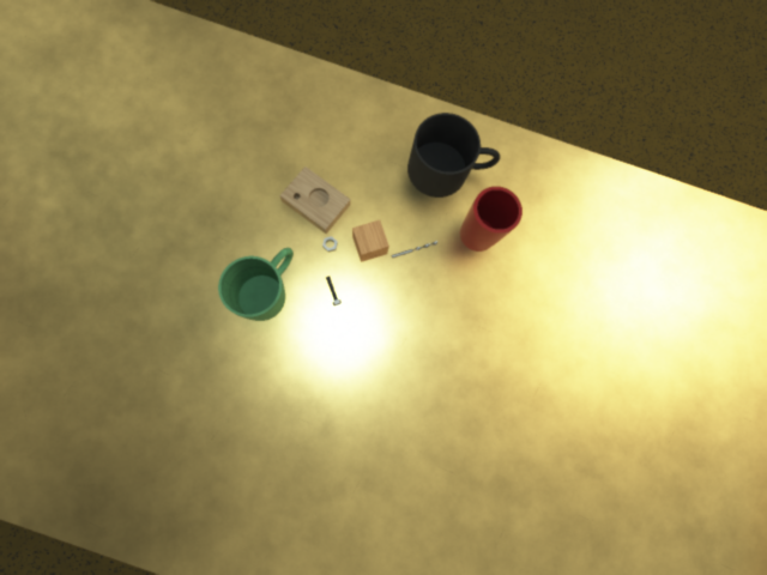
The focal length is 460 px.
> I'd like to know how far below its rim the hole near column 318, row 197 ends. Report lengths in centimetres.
0.9 centimeters
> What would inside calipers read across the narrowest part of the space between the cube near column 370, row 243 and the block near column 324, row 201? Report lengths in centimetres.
3.2 centimeters
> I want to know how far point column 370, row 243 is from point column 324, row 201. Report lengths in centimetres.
10.2 centimeters
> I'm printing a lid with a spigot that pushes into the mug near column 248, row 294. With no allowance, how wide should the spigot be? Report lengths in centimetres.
7.1 centimeters
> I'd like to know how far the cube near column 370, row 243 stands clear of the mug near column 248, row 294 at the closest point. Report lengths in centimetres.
8.6 centimeters
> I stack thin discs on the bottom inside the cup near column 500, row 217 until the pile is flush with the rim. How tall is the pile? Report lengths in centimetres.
9.4 centimeters
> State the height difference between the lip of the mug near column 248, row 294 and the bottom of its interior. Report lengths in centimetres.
7.1 centimeters
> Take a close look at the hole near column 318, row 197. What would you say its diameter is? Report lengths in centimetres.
2.9 centimeters
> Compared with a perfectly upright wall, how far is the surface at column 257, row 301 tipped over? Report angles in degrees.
90°
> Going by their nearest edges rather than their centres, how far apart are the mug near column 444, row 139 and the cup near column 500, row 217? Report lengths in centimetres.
4.0 centimeters
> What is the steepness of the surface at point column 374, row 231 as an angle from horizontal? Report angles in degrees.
0°
